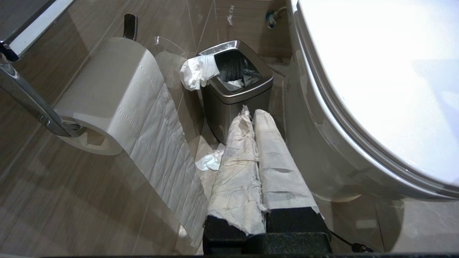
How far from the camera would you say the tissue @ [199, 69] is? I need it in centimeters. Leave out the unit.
68.4

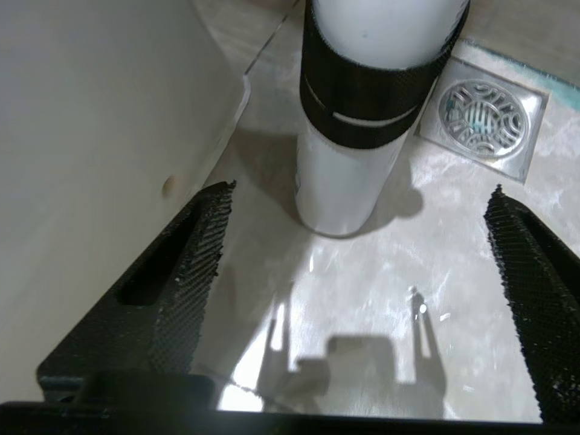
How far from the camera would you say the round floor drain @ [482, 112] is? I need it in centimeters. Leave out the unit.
37.3

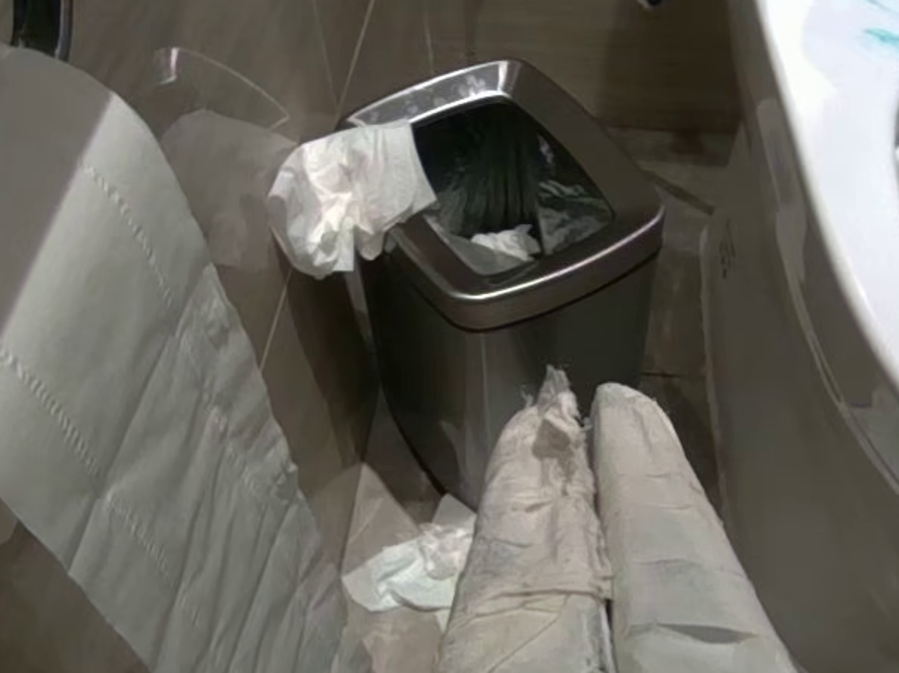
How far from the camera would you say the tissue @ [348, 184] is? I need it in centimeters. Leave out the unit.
67.3

